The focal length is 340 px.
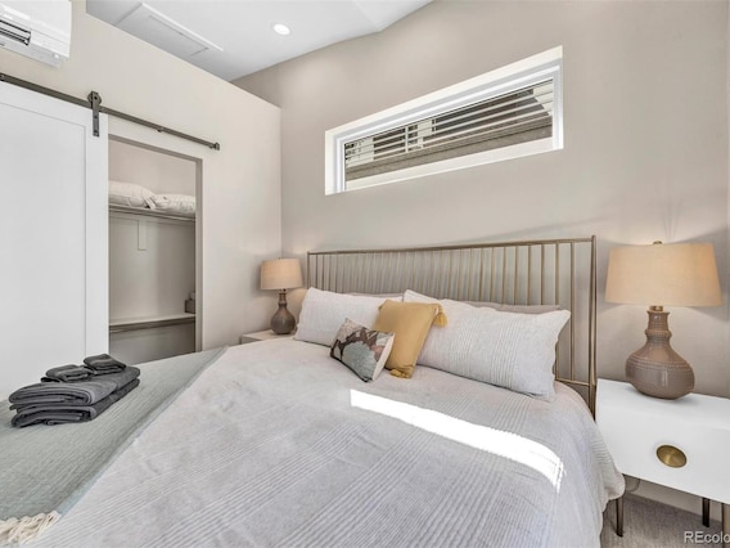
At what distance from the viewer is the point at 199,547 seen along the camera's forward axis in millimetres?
586

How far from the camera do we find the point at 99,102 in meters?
2.12

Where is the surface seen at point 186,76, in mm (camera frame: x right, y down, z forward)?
(-1402, -1548, 2654)

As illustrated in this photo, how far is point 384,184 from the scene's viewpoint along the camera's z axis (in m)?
2.70

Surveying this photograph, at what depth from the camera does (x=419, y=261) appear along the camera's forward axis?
8.22 feet

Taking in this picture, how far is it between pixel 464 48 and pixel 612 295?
1.88 meters

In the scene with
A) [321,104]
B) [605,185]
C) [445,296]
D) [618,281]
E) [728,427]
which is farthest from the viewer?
[321,104]

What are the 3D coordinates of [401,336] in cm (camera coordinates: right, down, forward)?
(18, 32, 174)

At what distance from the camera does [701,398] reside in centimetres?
152

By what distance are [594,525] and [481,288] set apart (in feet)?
4.49

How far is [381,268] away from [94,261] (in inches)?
76.0

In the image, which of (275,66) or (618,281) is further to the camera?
(275,66)

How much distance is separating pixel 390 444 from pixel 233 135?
294cm

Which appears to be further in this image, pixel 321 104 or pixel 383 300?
pixel 321 104

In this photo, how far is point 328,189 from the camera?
313 cm

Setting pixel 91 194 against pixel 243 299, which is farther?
pixel 243 299

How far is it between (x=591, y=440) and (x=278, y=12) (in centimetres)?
331

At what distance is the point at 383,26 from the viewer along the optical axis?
2732mm

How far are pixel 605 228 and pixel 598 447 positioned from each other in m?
1.11

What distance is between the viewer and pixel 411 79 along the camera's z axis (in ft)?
8.57

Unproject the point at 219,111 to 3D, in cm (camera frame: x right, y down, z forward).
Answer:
(-125, -139, 289)

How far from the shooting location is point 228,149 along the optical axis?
9.77 feet

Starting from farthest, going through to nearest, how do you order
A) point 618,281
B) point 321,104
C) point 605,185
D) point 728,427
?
point 321,104
point 605,185
point 618,281
point 728,427
